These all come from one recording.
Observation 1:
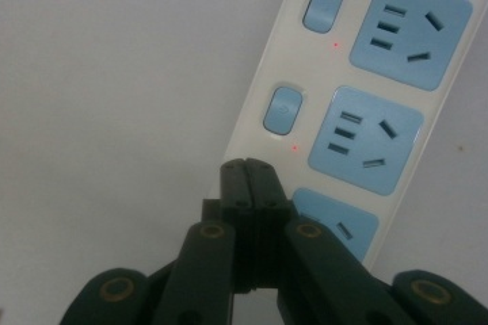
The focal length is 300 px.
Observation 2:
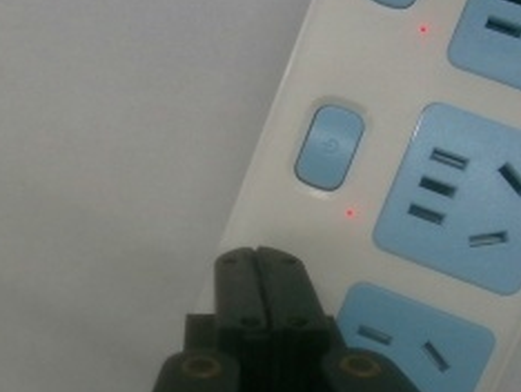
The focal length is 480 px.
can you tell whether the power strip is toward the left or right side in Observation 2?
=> Right.
